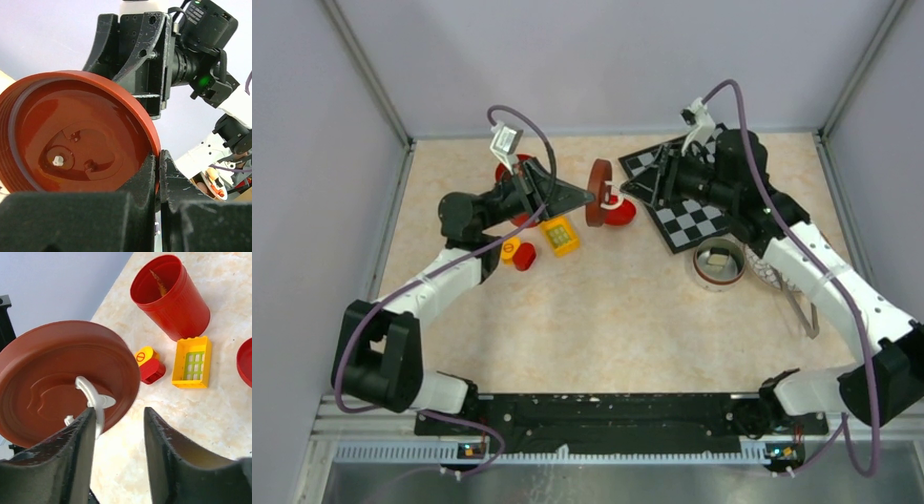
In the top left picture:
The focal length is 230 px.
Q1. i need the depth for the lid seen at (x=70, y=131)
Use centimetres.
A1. It's about 16.2 centimetres away.

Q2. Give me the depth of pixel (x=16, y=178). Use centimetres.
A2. Looks like 18.0 centimetres.

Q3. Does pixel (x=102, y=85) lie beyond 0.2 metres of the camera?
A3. No

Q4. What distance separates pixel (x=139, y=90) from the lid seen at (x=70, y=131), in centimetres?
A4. Somewhere around 8.9 centimetres.

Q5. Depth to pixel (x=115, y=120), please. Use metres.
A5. It's 0.151 metres away.

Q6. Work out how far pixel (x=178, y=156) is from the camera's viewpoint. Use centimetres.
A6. Pixel (x=178, y=156) sits about 94.5 centimetres away.

